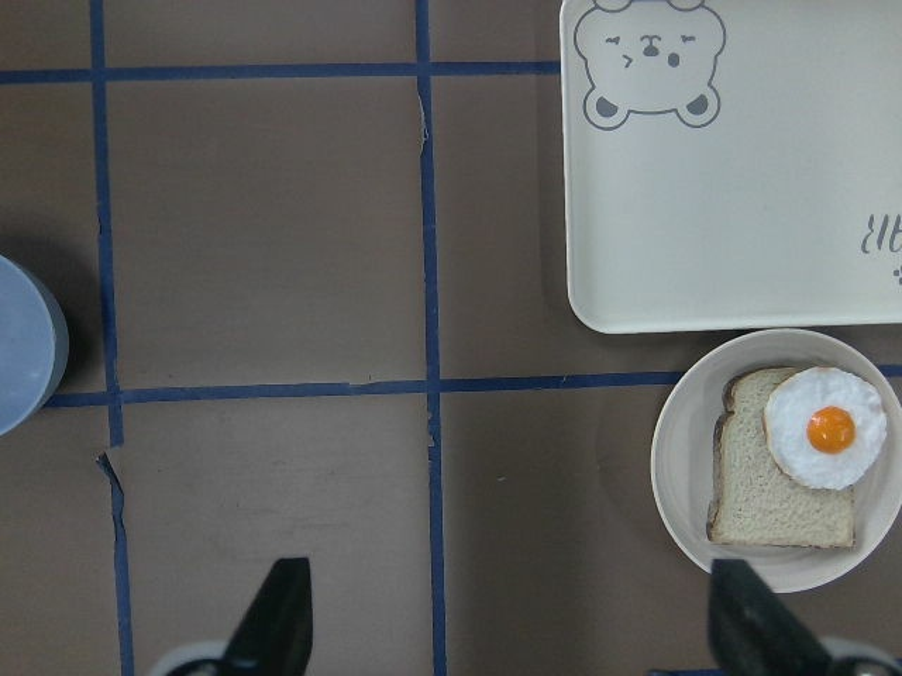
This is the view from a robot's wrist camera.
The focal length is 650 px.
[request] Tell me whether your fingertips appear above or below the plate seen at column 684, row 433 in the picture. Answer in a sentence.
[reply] In the picture, the fingertips are below the plate seen at column 684, row 433.
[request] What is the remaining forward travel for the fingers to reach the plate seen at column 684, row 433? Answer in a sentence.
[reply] Only counting the approach direction, the plate seen at column 684, row 433 is forward of the fingertip plane by 34.0 centimeters.
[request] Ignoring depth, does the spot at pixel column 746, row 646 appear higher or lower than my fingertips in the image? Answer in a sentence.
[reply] The spot at pixel column 746, row 646 is lower in the image.
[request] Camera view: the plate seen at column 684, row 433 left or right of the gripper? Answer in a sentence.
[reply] Aligning the TCP with the plate seen at column 684, row 433 requires a shift to the right.
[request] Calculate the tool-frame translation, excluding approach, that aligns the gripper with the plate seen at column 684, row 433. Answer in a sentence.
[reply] In the gripper's frame, pointing the fingers straight at the plate seen at column 684, row 433 calls for a shift of 16.1 centimeters right and 5.2 centimeters down.
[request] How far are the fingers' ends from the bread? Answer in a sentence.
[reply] The bread sits 40.1 centimeters from the gripper's fingertips.
